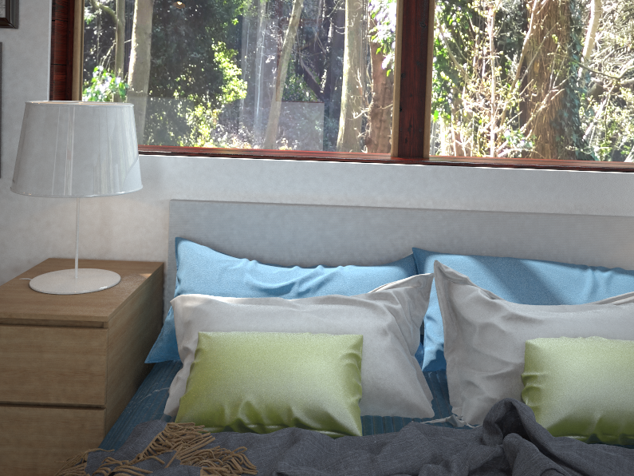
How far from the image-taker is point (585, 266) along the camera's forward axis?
98.0 inches

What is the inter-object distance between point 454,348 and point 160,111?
142 centimetres

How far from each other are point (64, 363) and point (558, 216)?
171 cm

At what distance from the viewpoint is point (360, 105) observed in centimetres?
267

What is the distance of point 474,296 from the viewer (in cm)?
214

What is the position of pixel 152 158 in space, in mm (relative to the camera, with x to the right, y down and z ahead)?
(-611, -295, 2604)

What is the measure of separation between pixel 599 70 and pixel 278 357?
167 centimetres

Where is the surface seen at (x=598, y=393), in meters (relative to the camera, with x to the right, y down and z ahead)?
(0.71, 0.38, 1.84)

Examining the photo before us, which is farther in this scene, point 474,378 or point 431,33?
point 431,33

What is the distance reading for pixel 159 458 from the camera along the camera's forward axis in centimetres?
164

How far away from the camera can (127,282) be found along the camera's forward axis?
2.40m

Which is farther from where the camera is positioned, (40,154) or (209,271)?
(209,271)

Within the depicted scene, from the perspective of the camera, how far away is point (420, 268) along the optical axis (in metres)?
2.50

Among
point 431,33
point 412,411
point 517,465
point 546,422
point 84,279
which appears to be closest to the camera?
point 517,465

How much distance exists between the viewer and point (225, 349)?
6.41 ft

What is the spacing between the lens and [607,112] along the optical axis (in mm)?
2630

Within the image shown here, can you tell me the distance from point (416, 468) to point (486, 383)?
22.4 inches

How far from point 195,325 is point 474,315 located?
0.82 m

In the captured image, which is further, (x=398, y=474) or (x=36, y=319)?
(x=36, y=319)

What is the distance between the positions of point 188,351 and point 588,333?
3.76 ft

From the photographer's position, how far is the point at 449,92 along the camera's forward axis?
264 centimetres

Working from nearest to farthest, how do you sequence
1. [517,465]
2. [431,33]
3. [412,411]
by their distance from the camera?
1. [517,465]
2. [412,411]
3. [431,33]

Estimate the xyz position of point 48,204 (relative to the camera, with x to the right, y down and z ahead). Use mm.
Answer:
(-1001, -128, 2659)
